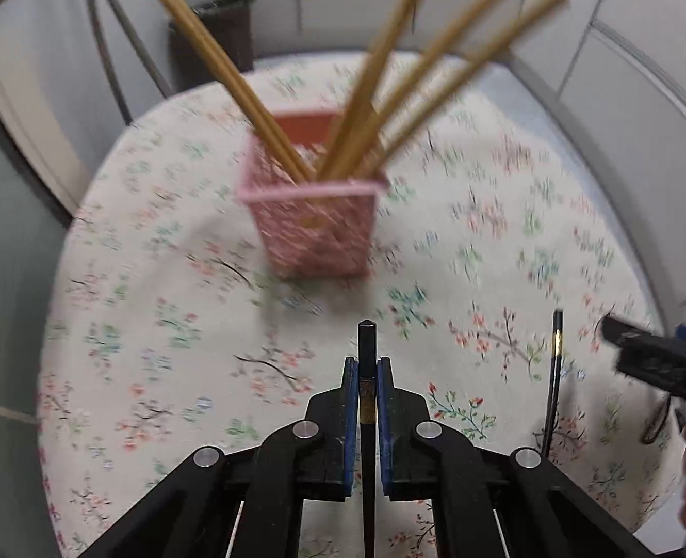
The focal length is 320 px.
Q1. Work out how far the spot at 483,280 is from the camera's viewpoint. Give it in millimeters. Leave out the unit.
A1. 235

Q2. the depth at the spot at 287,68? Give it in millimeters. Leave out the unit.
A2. 370

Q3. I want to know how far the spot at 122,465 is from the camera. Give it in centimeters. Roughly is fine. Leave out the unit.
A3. 17

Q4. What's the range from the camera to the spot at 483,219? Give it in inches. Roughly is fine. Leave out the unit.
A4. 10

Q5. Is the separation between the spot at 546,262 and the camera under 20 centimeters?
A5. No.

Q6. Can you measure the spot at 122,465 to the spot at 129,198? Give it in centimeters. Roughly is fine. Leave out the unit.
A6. 26

